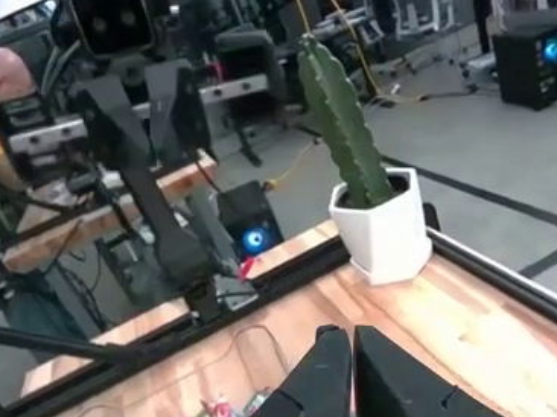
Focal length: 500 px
<question>For the green plant, is its width over 2.6 cm?</question>
<answer>yes</answer>
<question>What is the length of the green plant at its widest or tallest, whichever is longer (centimeters)? Number only.</question>
<answer>25</answer>
<question>Measure how far the white pot at pixel (384, 230) and the green plant at pixel (331, 90) are from each other. Use centimeters. Number only.</question>
<answer>21</answer>
<question>How far does the white pot lie from the point of view of this shot (centimeters)? Number only.</question>
<answer>71</answer>
